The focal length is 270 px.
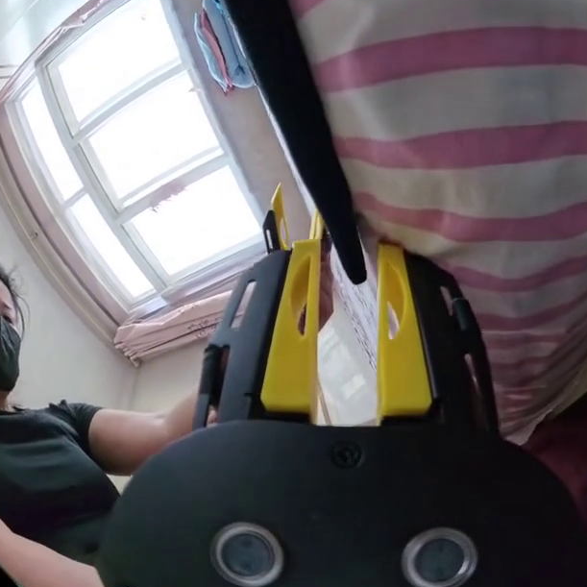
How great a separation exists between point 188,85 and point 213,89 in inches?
20.12

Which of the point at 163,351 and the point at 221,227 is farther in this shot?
the point at 163,351

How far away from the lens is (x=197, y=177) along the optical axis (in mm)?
2988

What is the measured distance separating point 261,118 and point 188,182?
1231mm

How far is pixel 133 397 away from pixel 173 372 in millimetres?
861

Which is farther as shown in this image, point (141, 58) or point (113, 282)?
point (113, 282)

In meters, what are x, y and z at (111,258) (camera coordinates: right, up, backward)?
(-2.699, 0.392, -3.525)

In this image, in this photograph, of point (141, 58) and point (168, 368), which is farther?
point (168, 368)

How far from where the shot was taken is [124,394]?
3.64 metres

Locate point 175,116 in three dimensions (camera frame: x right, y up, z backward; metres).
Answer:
(-1.447, 1.909, -2.521)

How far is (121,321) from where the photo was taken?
3913mm

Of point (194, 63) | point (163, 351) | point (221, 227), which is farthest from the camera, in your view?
point (163, 351)

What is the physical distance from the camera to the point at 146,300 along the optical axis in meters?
3.87

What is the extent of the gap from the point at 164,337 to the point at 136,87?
323.1 centimetres

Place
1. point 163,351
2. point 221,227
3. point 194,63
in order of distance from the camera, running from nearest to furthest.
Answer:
point 194,63 < point 221,227 < point 163,351

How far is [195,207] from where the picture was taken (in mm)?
3252

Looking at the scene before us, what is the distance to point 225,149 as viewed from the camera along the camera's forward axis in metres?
2.70

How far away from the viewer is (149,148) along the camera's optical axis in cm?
272.8

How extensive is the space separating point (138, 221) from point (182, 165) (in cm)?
97.6

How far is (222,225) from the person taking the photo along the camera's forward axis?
347.3 centimetres

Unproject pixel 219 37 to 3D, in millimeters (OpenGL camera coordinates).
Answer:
(-638, 1750, -1339)

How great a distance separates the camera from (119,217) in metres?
3.14

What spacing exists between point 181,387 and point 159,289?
1.42 meters
